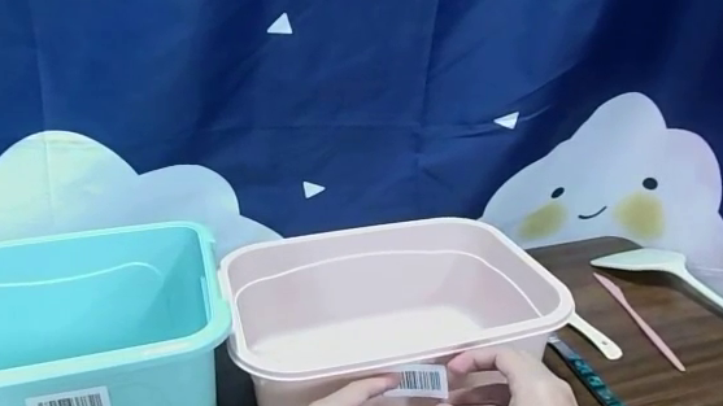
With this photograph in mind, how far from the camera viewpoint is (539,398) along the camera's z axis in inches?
15.08

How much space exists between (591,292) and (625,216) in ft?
0.524

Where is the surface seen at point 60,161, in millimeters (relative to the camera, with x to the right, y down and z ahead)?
(-287, -44, 582)

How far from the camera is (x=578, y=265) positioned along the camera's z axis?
800 millimetres

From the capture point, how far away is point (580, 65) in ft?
2.170

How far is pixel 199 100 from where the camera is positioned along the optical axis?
1.999ft

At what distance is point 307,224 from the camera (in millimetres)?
728

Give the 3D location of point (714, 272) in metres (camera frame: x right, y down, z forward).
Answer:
(0.412, 0.090, 0.738)

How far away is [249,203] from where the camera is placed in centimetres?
70.0

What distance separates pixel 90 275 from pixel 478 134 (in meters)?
0.429

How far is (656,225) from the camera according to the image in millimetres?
832

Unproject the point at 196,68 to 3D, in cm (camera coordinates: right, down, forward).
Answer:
(-15.9, -14.3, 59.0)

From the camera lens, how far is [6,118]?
0.570 meters

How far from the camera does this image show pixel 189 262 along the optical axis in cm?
60.6
